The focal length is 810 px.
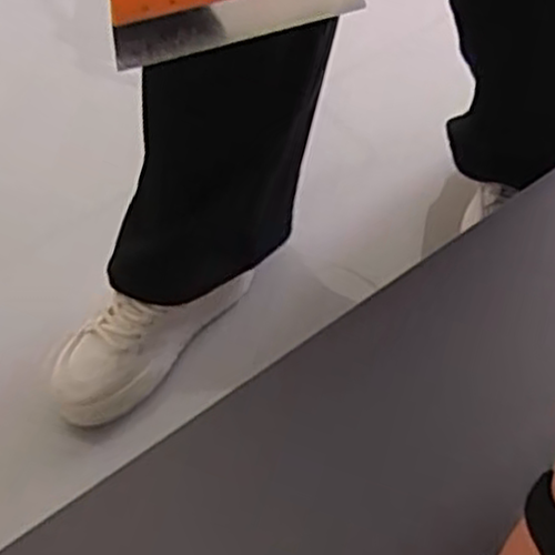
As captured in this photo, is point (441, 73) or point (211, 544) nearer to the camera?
point (211, 544)

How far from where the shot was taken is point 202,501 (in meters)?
0.621

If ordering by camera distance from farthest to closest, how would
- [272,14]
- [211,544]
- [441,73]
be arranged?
[441,73] > [211,544] > [272,14]

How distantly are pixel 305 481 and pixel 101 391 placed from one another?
0.267 metres

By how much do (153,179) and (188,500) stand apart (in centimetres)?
32.1

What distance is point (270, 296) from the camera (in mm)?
935

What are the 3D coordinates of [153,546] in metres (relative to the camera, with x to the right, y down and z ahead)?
(-0.089, 0.194, 0.605)

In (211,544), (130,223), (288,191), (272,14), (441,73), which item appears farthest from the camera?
(441,73)

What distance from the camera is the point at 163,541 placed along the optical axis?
1.994 feet

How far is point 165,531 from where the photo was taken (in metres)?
0.610

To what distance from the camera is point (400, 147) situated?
106.2cm

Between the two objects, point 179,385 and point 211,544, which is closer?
point 211,544

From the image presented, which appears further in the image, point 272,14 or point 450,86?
point 450,86

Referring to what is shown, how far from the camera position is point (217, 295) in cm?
87.7

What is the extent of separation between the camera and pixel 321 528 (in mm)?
623

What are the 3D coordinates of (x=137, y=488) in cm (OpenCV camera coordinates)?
(-10.3, 15.5, 61.2)

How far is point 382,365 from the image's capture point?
0.646 m

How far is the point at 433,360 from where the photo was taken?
642 millimetres

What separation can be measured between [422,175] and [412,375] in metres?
0.485

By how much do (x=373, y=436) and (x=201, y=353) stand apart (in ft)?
1.001

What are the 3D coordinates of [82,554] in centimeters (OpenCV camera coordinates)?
(-13.7, 19.4, 59.0)

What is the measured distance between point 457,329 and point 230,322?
13.09 inches

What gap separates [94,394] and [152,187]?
21.1 cm
